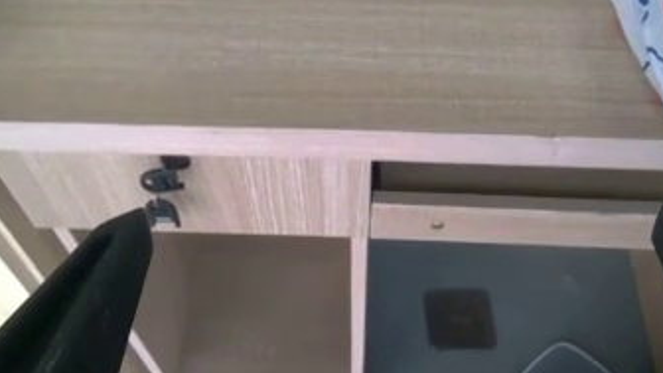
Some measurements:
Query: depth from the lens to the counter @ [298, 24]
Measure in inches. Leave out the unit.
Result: 19.7
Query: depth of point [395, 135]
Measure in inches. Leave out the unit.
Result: 17.1
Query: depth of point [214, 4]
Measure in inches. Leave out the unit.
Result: 20.2
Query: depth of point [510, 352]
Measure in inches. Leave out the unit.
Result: 41.9
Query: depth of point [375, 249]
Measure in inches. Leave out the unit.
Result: 47.0
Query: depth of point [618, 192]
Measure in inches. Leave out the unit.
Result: 20.6
